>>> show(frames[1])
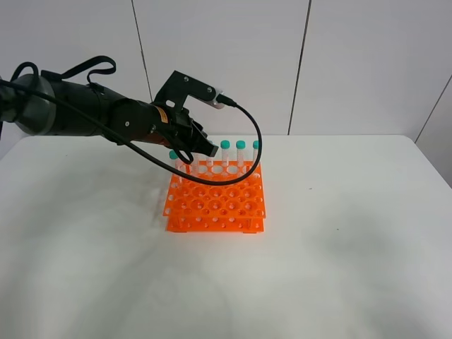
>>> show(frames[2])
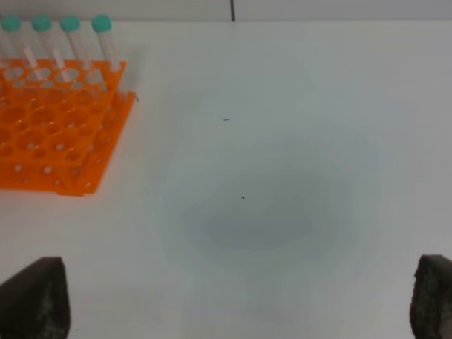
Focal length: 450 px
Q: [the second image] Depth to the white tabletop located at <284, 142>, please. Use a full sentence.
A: Seen from the camera, the white tabletop located at <284, 142> lies at a depth of 51.8 cm.
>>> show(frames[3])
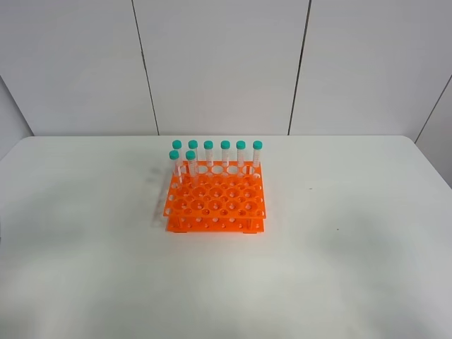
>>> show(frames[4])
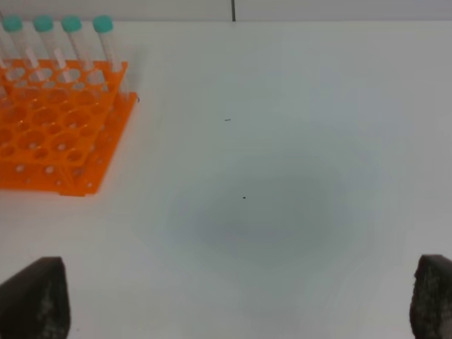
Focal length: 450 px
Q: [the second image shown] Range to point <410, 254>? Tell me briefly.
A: Measured from the camera, point <410, 254> is 41.6 cm away.
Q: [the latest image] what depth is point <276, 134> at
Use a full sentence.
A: From the look of it, point <276, 134> is 52.6 cm from the camera.
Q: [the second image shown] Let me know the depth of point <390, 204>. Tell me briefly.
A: Point <390, 204> lies at roughly 45.3 cm from the camera.
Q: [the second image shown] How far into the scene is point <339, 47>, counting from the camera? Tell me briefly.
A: The camera depth at point <339, 47> is 62.8 cm.
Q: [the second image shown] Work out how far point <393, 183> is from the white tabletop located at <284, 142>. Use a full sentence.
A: The 3D distance between point <393, 183> and the white tabletop located at <284, 142> comes to 12.6 cm.
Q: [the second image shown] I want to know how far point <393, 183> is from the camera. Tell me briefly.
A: Point <393, 183> appears at a camera distance of 46.9 cm.
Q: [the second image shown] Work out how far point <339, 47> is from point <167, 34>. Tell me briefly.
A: The 3D distance between point <339, 47> and point <167, 34> comes to 25.2 cm.
